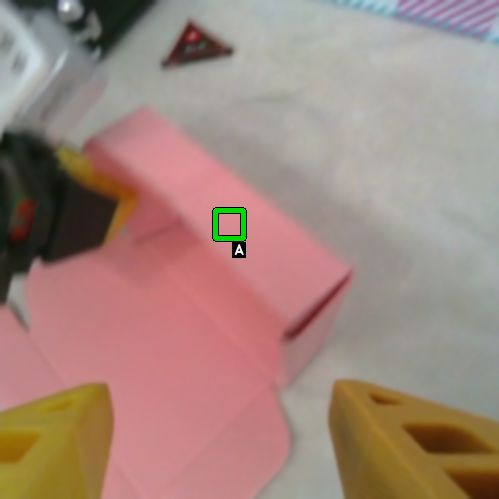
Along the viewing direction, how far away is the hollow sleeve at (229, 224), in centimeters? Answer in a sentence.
I'd estimate 18.7 cm.
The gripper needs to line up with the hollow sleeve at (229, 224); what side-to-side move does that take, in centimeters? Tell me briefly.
Best guess: 0.5 cm to the right.
